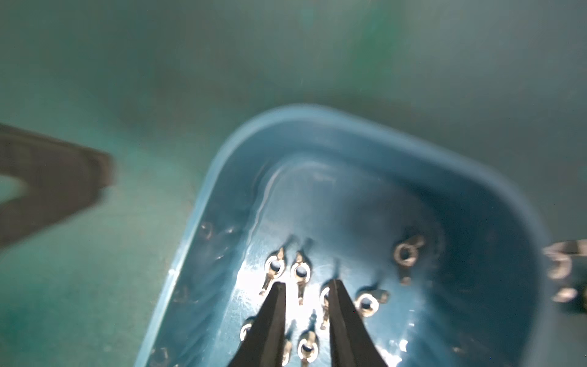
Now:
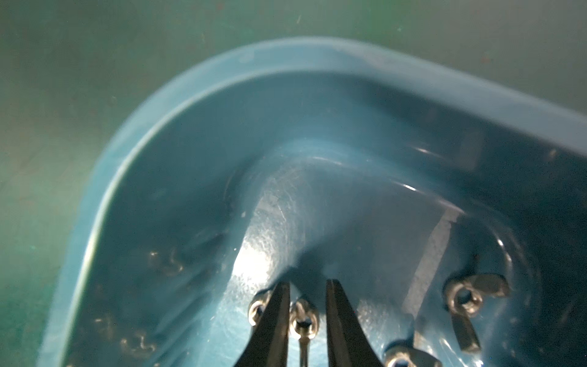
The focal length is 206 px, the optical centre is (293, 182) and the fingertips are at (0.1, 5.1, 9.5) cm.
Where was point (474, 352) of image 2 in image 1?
[407, 283]
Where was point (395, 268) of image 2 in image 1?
[361, 235]
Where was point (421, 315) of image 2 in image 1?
[378, 268]
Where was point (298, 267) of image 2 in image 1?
[297, 235]
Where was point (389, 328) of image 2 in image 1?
[358, 279]
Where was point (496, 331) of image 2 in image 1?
[425, 275]
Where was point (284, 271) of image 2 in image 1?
[288, 237]
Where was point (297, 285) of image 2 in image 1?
[296, 244]
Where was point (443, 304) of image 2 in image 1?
[391, 259]
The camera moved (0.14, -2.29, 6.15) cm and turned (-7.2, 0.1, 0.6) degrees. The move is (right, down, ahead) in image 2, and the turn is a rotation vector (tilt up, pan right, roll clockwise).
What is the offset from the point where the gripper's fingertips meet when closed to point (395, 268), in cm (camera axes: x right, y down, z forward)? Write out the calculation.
Same point in image 1: (361, 235)
Lens distortion: small
Without the rotation = (361, 235) rotated by (7.2, -0.1, -0.6) degrees = (359, 207)
Shift in y = 207 - 268 = -61 px
Pixels from centre = 207 - 182 = 25 px
Depth = (focal length * move down - pixels from centre * move ahead) / shift = (206 * (-2.29) - 25 * 6.15) / (-61) = (-471.74 - 153.75) / (-61) = -625.49 / (-61) = 10.3 cm
Right of the camera ~ 5.1 cm
Down from the camera ~ 4.0 cm
Offset = (right, down, depth) - fingertips = (5.1, 4.0, 10.3) - (0.1, 5.1, 9.5) = (5.0, -1.1, 0.8) cm
Between the fingers? no
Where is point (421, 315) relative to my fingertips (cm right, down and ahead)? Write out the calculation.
Same point in image 1: (378, 268)
Lens distortion: small
Without the rotation = (378, 268) rotated by (7.2, -0.1, -0.6) degrees = (375, 238)
Shift in y = 238 - 315 = -77 px
Pixels from centre = 238 - 182 = 56 px
Depth = (focal length * move down - pixels from centre * move ahead) / shift = (206 * (-2.29) - 56 * 6.15) / (-77) = (-471.74 - 344.4) / (-77) = -816.14 / (-77) = 10.6 cm
Right of the camera ~ 6.6 cm
Down from the camera ~ 6.4 cm
Offset = (right, down, depth) - fingertips = (6.6, 6.4, 10.6) - (0.1, 5.1, 9.5) = (6.5, 1.3, 1.1) cm
Between the fingers? no
